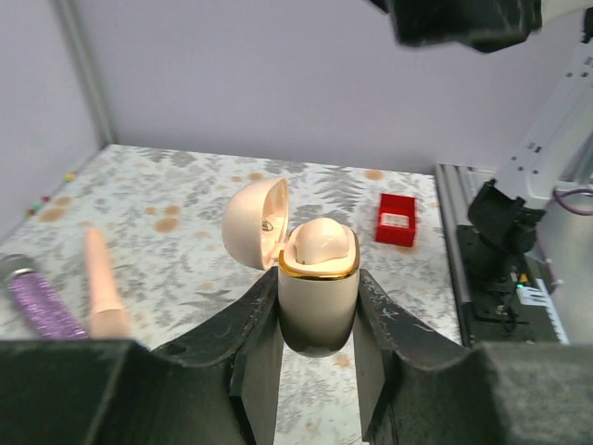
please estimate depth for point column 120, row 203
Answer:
About 0.739 metres.
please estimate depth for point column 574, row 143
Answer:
About 0.440 metres.
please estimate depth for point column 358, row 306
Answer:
About 0.108 metres.
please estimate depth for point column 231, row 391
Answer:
About 0.061 metres.
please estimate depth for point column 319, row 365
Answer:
About 0.483 metres.
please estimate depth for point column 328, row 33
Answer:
About 0.722 metres.
